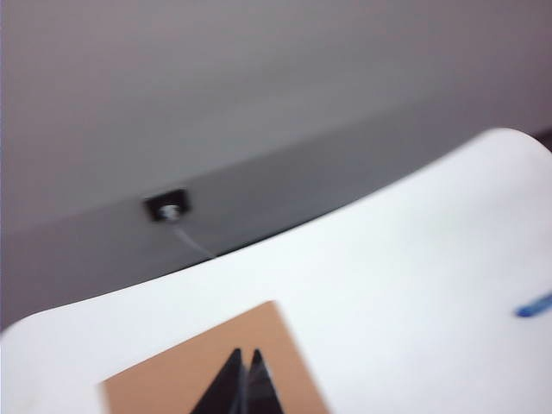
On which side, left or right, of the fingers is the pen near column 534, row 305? Easy: right.
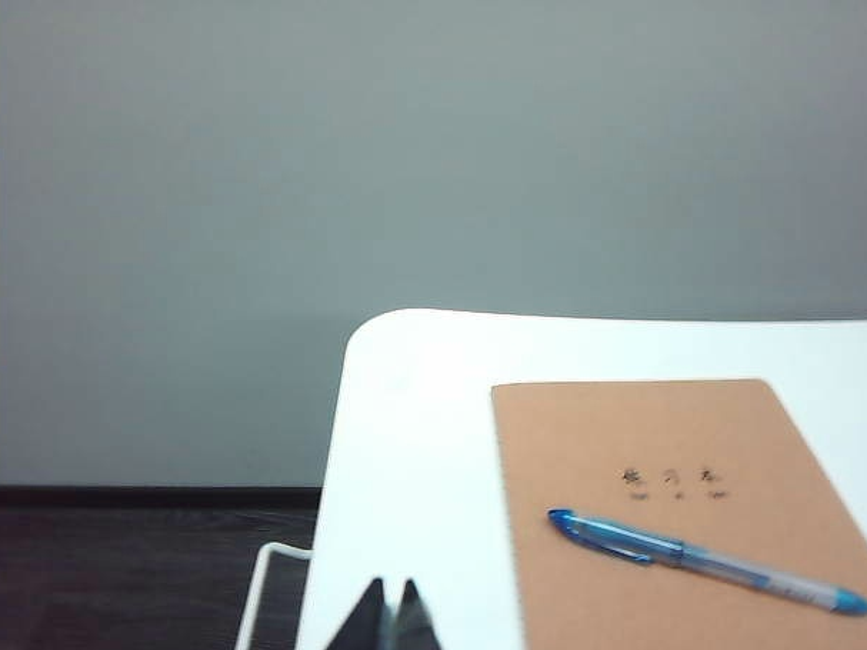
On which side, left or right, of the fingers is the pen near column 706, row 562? Easy: right.
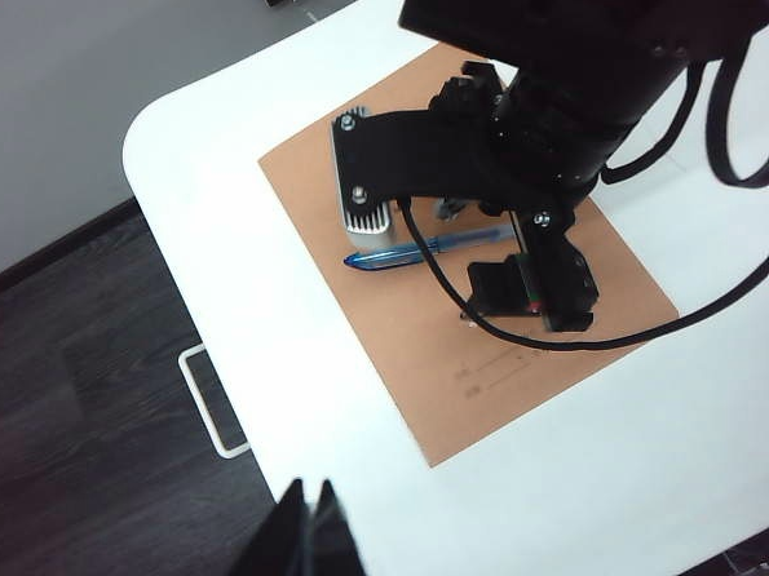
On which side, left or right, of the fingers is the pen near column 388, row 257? Easy: right.
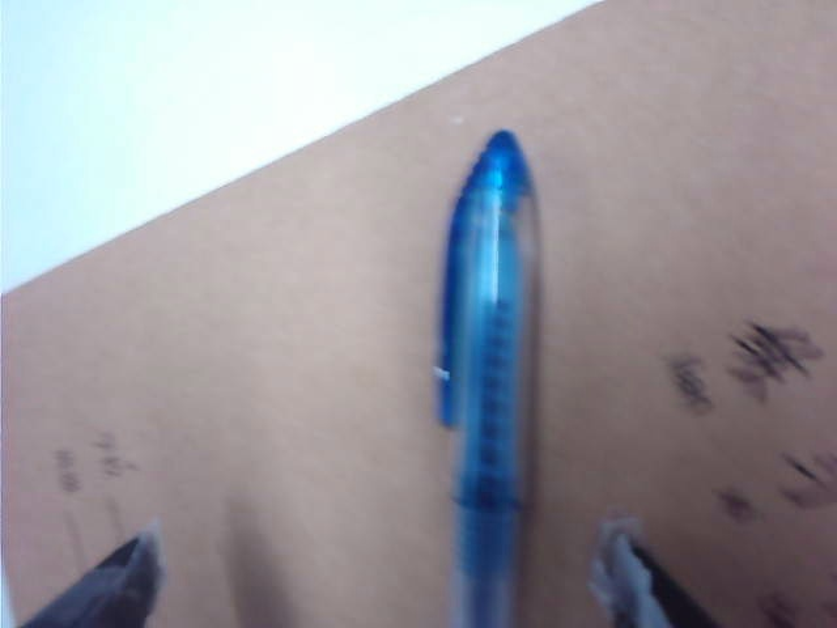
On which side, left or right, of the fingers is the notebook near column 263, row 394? Easy: left.
